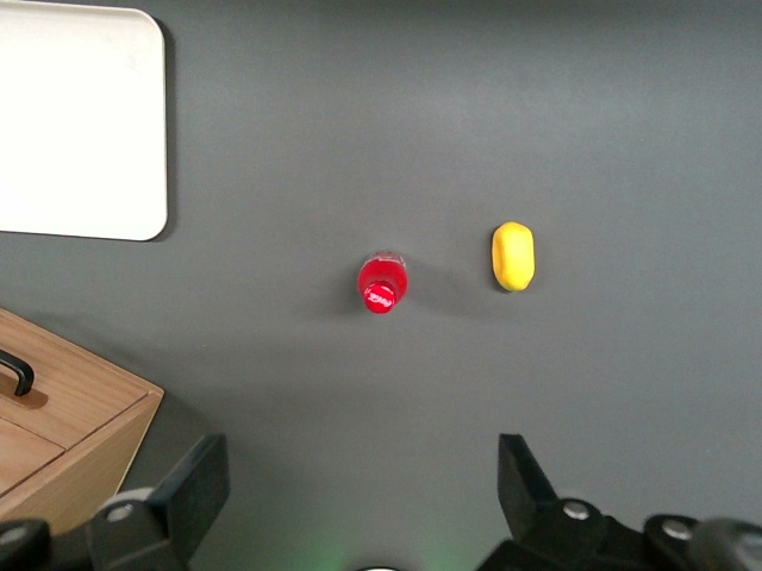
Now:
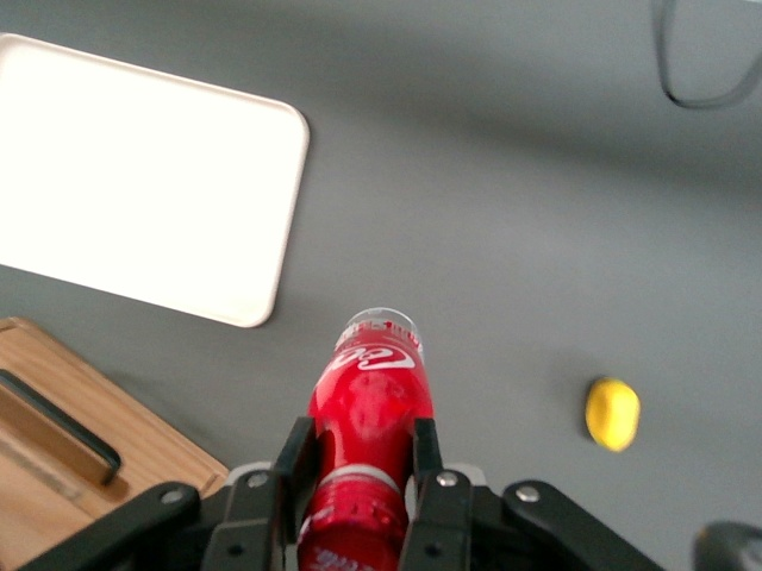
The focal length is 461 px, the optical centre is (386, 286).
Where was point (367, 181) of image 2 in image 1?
[232, 74]
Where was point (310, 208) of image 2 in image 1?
[184, 112]
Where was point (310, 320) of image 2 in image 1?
[208, 223]
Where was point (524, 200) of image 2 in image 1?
[385, 63]
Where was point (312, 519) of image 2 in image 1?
moved
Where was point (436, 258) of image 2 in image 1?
[314, 137]
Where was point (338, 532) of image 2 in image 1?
moved
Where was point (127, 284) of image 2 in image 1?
[27, 222]
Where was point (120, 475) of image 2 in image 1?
[38, 389]
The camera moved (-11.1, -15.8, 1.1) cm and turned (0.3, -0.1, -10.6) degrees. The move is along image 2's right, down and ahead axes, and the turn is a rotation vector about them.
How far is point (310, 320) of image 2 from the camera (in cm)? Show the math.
Same point in image 1: (208, 223)
Lens distortion: small
Corrected for the turn = (208, 223) rotated by (-0.3, 0.1, 10.6) degrees = (223, 194)
Shift in y = 194 - 320 = -126 px
Pixels from centre = 194 - 286 = -92 px
Depth = (focal length * move down - pixels from centre * move ahead) / shift = (461 * (-15.8) - (-92) * 1.1) / (-126) = (-7283.8 - (-101.2)) / (-126) = -7182.6 / (-126) = 57.0 cm
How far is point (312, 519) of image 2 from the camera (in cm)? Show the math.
Same point in image 1: it moved, so can't triangulate
Estimated depth: about 11.5 cm
